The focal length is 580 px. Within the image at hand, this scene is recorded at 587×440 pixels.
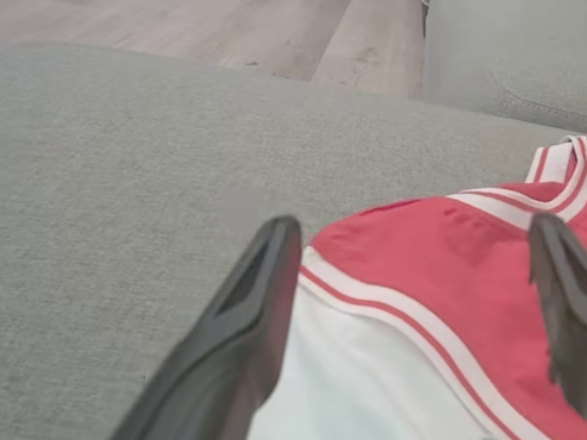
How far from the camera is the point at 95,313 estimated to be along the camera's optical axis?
244 mm

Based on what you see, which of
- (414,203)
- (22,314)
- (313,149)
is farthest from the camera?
(313,149)

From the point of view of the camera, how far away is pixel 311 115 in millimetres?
404

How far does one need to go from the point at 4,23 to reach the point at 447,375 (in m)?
1.52

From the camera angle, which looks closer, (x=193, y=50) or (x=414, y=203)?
(x=414, y=203)

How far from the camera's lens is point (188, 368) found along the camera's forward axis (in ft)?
0.26

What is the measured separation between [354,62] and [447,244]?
4.395ft

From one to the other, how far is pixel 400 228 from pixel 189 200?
10.9cm

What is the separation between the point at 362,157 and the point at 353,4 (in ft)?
5.84

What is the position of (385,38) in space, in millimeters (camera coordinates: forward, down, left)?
(1716, -550, -272)

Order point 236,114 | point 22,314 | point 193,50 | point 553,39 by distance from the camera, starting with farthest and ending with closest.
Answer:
point 193,50 → point 553,39 → point 236,114 → point 22,314

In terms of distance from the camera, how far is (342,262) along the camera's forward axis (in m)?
0.25

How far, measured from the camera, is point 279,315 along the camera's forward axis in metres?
0.09

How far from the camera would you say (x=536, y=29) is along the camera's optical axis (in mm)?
735

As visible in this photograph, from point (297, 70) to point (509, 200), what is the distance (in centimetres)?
121.2

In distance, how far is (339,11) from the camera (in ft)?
6.18

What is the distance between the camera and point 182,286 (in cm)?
25.7

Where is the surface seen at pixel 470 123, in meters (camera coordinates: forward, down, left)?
(0.428, -0.074, -0.135)

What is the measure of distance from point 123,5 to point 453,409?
1.68 metres

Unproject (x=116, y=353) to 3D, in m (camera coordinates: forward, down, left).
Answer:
(0.230, 0.048, 0.063)

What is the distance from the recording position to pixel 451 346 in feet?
0.71

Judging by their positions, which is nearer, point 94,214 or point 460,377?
point 460,377

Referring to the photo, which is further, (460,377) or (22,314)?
(22,314)
